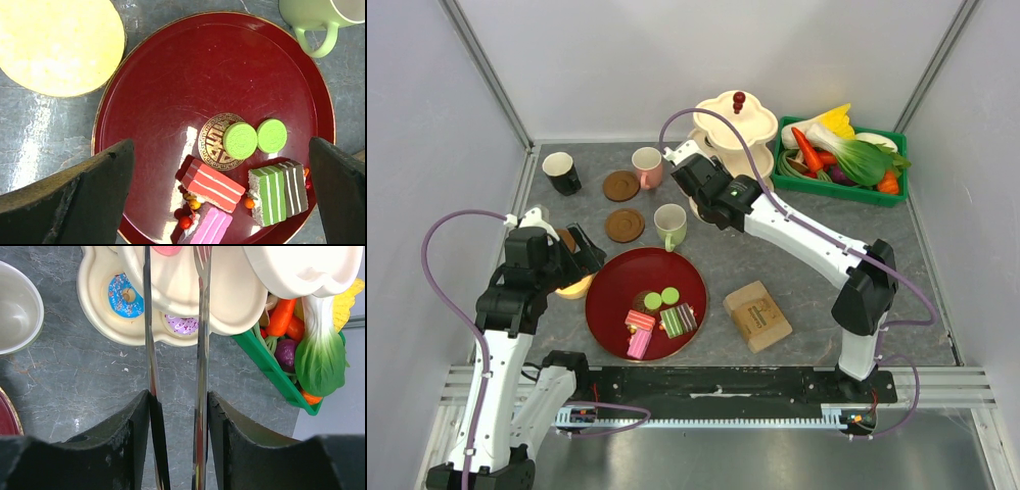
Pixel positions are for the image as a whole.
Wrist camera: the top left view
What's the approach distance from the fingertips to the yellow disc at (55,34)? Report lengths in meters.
The gripper's remaining advance to be level with the yellow disc at (55,34) is 0.134 meters.
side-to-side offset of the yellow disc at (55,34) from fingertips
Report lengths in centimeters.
The horizontal offset in the image from the tool tip to the yellow disc at (55,34) is 14.3 centimeters to the left.
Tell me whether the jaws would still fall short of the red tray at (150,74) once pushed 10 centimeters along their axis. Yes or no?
yes
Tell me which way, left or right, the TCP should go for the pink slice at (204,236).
Horizontally, the pink slice at (204,236) is offset from the gripper to the left.
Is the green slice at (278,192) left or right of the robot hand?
Relative to the gripper, the green slice at (278,192) is on the right.
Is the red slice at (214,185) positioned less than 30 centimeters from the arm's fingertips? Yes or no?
yes
